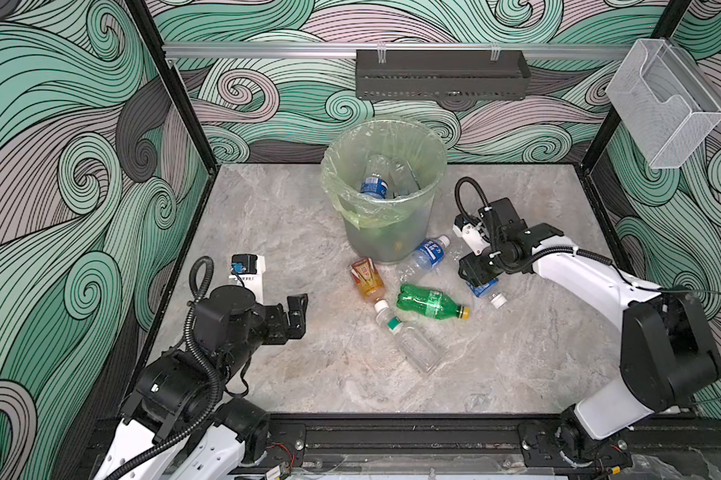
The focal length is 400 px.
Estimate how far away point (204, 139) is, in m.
1.19
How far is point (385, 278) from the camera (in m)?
0.98
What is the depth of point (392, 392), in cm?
81.5
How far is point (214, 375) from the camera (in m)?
0.47
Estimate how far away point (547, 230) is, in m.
0.66
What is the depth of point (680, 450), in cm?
74.7
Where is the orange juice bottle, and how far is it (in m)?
(370, 283), 0.913 m
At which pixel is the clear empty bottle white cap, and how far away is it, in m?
(413, 344), 0.883 m
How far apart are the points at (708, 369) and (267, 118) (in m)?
1.08
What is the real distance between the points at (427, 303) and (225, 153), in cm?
79.0
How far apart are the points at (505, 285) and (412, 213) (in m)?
0.33
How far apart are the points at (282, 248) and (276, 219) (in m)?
0.10
